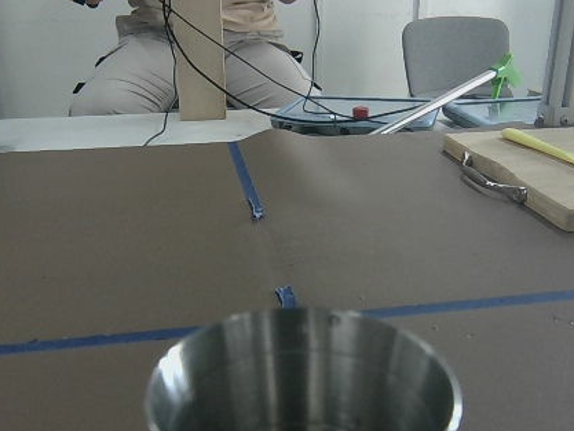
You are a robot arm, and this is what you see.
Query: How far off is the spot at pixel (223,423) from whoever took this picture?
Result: 4.6 inches
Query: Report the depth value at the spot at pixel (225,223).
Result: 18.9 inches
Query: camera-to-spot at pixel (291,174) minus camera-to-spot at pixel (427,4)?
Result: -79.9 inches
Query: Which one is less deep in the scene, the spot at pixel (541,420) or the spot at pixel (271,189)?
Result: the spot at pixel (541,420)
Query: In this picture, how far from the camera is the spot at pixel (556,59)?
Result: 28.4 inches
